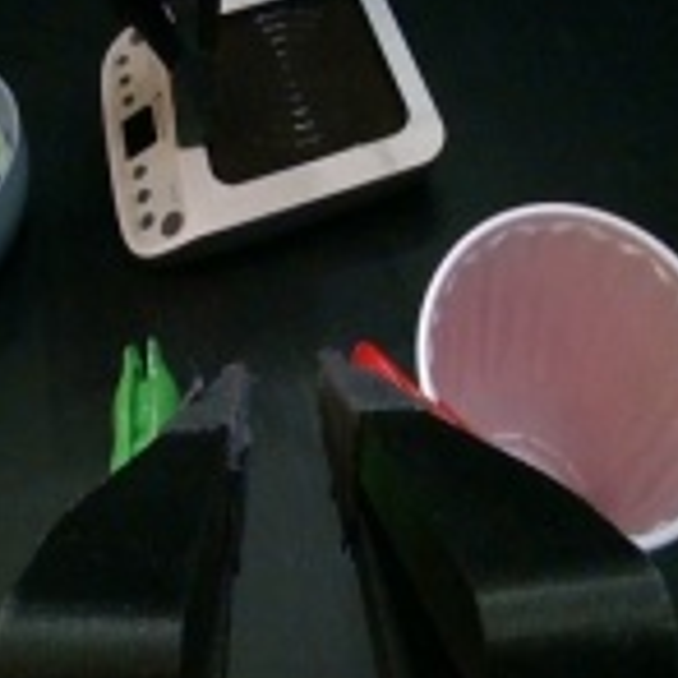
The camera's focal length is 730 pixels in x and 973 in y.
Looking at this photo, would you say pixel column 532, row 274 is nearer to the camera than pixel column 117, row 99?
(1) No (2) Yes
(2)
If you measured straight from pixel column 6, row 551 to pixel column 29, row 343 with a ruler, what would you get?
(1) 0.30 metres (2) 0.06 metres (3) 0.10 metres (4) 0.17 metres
(3)
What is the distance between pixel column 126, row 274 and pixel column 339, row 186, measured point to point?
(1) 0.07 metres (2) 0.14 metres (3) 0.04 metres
(2)
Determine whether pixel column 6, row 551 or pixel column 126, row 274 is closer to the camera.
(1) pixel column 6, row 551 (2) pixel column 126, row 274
(1)
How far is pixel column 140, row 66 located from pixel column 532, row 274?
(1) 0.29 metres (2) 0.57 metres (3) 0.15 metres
(1)
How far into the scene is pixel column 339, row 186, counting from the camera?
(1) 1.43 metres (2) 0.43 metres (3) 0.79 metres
(2)
